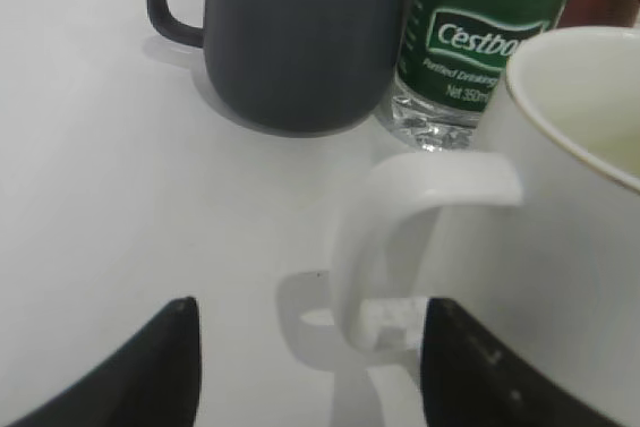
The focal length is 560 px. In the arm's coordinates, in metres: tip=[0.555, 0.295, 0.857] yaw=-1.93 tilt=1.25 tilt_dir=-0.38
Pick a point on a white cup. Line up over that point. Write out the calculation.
White cup: at (581, 219)
Going straight down, the gripper lands at: (294, 421)
Offset right in the picture ≈ 0.044 m
Offset up in the picture ≈ 0.000 m
Picture right, in the arm's axes = (cos(yaw), sin(yaw)) = (cos(-1.93), sin(-1.93)) = (-0.352, -0.936)
Picture up, in the arm's axes = (-sin(yaw), cos(yaw)) = (0.936, -0.352)
Move = offset right · picture right + offset up · picture up = 0.044 · (-0.352, -0.936) + 0.000 · (0.936, -0.352) = (-0.015, -0.041) m
Goal = tip + move = (0.555, 0.295) + (-0.015, -0.041) = (0.540, 0.254) m
Distance to move = √((-0.015)² + (-0.041)²) = 0.044 m
Lined up already (within 0.02 m)? 0.044 ≥ 0.02, so no
